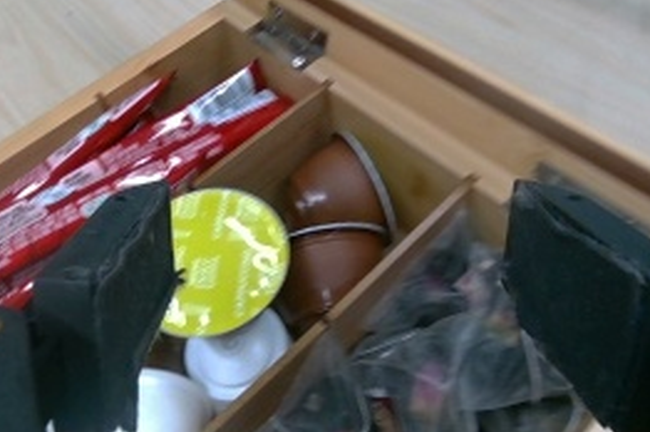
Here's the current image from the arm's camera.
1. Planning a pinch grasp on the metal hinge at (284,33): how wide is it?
about 2 cm
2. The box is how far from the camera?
about 19 cm
